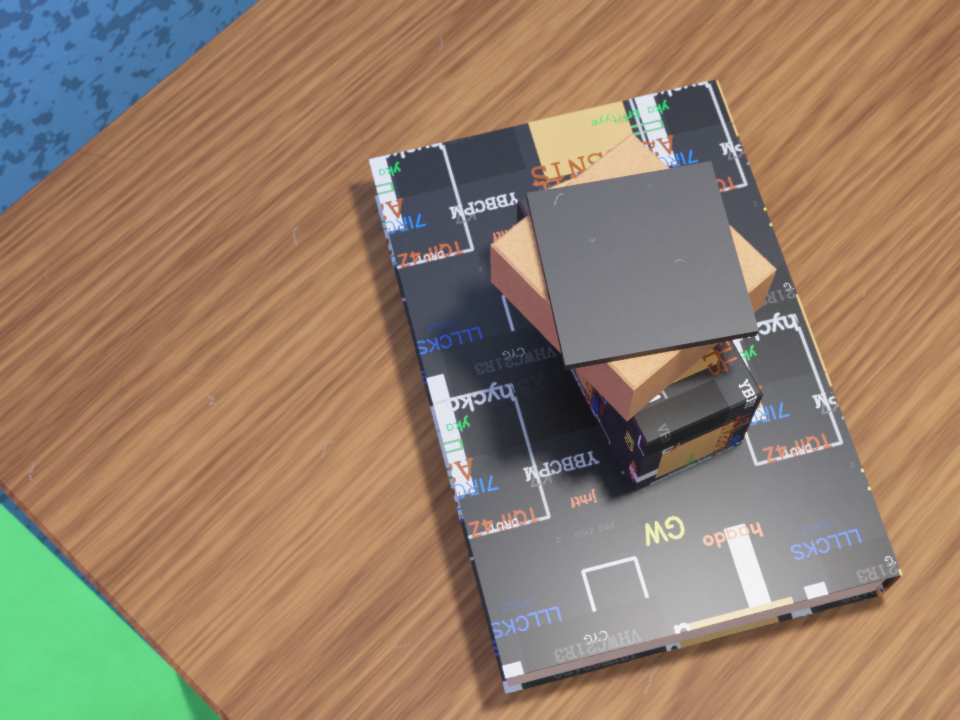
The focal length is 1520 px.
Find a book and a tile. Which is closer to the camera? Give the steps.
Book: at (549, 454), depth ≈ 50.8 cm
Tile: at (640, 265), depth ≈ 44.7 cm
Compare the depths: 44.7 < 50.8
Closer: tile
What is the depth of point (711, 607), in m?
0.488
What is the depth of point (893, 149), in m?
0.584
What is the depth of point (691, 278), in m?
0.445
